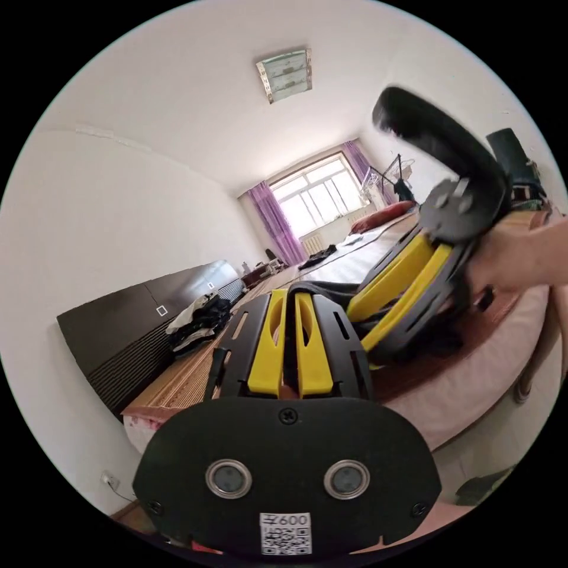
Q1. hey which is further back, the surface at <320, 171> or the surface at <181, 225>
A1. the surface at <320, 171>

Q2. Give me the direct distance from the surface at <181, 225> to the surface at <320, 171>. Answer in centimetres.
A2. roughly 498 centimetres

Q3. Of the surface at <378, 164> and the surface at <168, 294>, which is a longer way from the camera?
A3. the surface at <378, 164>

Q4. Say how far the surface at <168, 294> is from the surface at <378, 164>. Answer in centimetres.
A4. roughly 642 centimetres

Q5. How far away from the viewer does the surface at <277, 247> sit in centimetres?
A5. roughly 553 centimetres

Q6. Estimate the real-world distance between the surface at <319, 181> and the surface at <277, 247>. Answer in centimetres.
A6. roughly 275 centimetres

